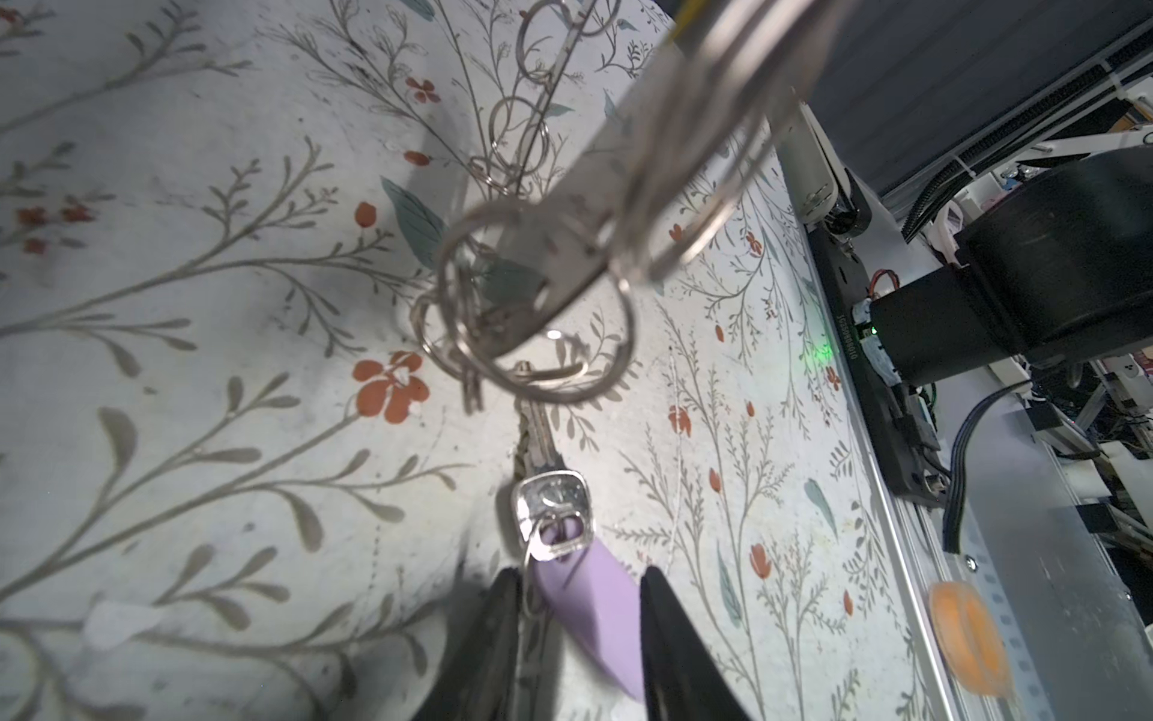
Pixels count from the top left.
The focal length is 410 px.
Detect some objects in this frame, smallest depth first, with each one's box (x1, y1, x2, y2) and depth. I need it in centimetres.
purple key tag: [512, 470, 644, 702], 10.8 cm
silver metal key: [512, 398, 595, 561], 11.2 cm
orange round disc: [928, 582, 1012, 698], 20.6 cm

